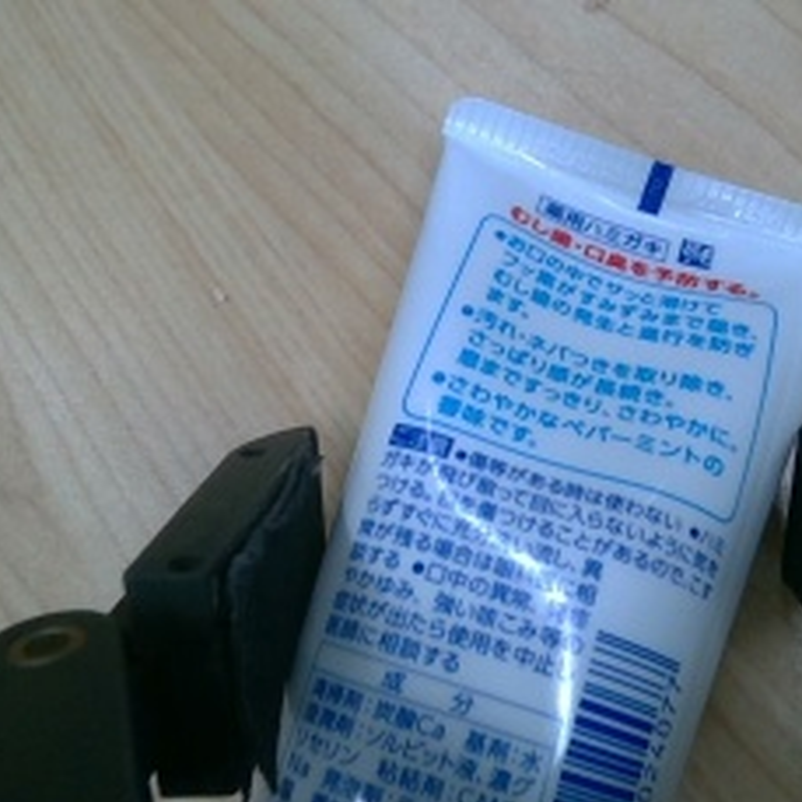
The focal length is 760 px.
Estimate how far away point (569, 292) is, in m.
0.099
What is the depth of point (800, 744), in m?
0.103
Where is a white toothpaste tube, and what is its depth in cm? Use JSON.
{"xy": [625, 292], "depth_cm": 10.1}
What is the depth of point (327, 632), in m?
0.074
